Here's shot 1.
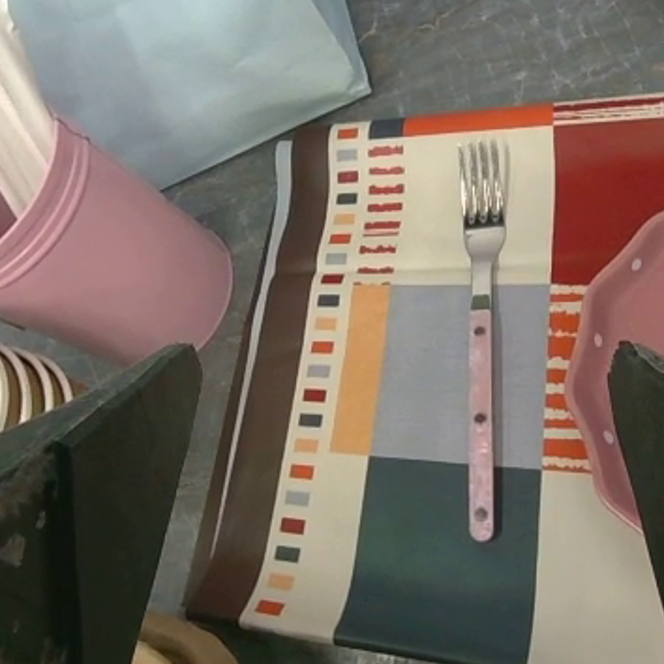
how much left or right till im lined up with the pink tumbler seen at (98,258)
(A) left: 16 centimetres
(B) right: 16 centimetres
A
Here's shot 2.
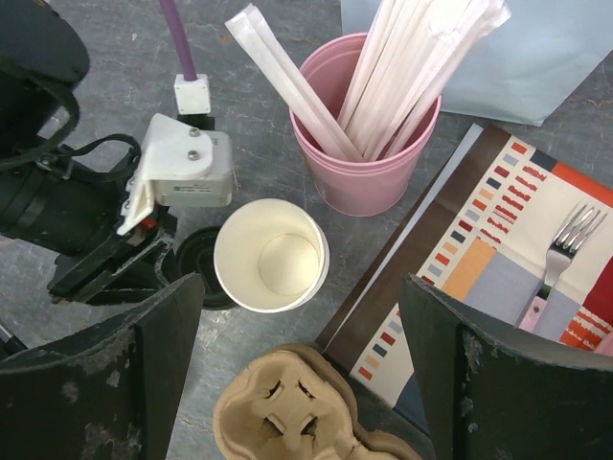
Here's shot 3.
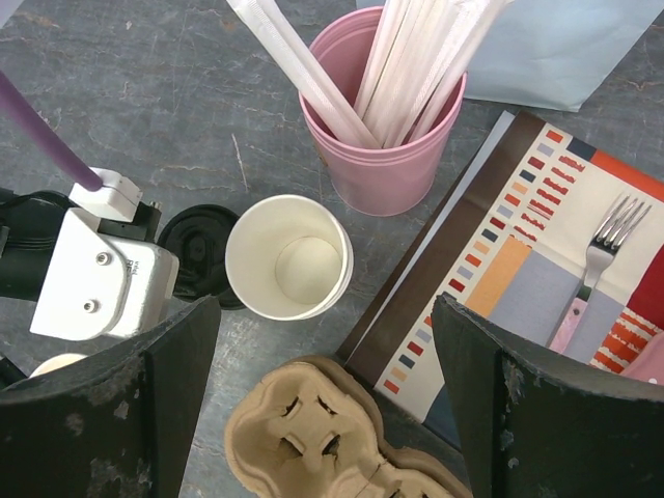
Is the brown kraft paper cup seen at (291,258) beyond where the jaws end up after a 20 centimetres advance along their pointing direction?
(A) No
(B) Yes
A
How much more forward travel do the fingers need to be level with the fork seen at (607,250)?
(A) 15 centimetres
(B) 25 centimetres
A
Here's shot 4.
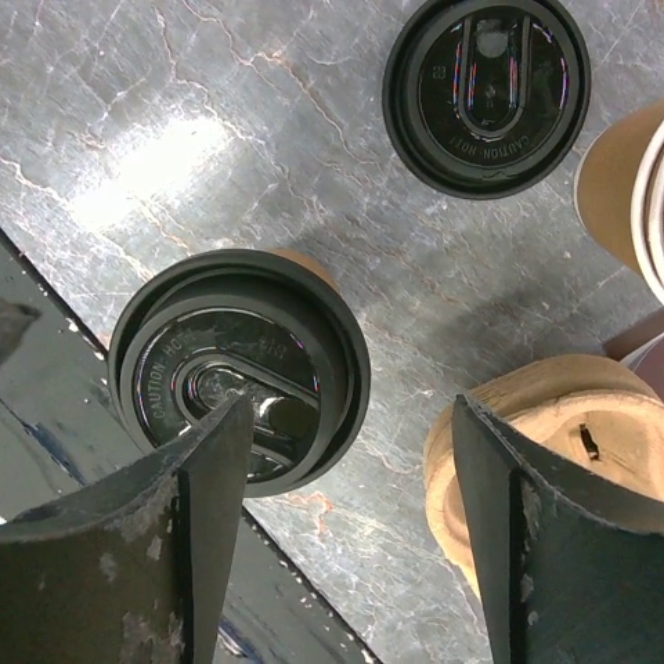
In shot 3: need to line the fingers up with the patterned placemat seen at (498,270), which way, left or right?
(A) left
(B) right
B
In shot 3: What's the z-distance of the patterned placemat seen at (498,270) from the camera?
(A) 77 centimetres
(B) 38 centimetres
B
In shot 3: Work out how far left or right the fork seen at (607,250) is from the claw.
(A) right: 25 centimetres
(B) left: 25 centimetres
A
